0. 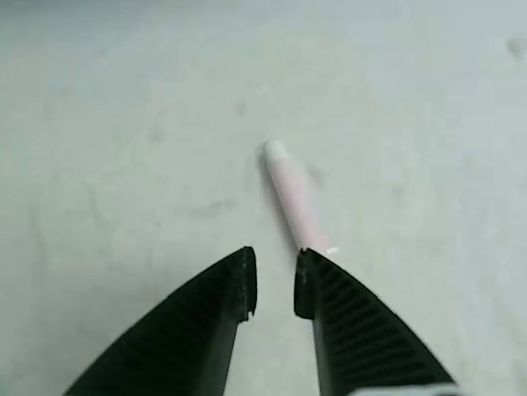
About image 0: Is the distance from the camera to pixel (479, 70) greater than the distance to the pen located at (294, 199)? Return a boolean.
true

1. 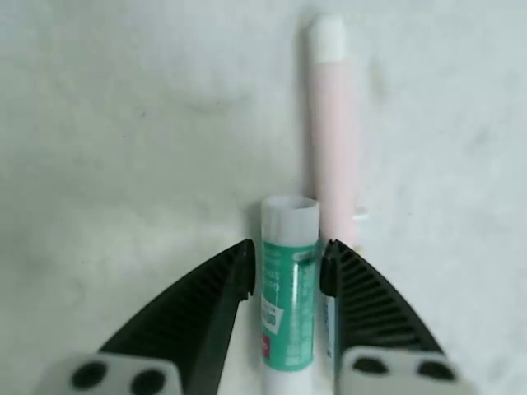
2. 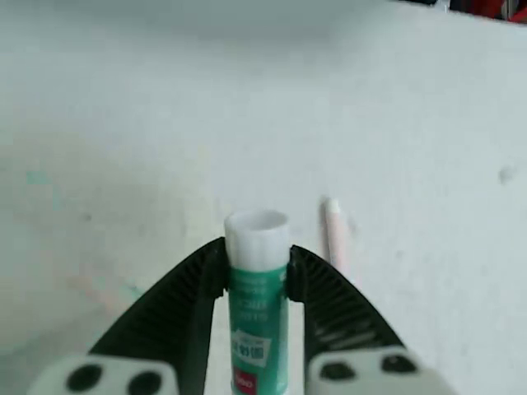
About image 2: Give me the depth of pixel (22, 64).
367 mm

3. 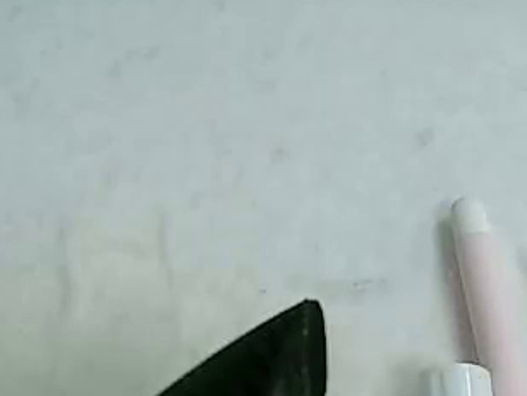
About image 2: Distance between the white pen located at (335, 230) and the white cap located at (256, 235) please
228 mm

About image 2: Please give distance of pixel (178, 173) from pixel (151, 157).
30 mm

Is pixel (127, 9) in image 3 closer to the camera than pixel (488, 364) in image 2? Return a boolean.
false

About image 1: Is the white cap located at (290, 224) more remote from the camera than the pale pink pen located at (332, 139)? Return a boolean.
false

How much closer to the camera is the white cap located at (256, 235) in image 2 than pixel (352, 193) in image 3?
198 mm

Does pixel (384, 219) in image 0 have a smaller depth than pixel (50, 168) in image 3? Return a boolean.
true

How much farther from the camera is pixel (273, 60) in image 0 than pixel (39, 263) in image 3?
50 mm

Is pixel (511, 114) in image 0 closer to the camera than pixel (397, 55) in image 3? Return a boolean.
true

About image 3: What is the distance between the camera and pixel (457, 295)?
287 mm

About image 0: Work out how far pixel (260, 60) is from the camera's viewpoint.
358 mm

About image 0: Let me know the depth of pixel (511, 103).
317 mm

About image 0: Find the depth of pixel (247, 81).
348 mm

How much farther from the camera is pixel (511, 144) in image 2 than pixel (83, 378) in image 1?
308 mm

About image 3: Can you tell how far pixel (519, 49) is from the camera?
373 mm

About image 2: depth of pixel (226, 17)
399 mm

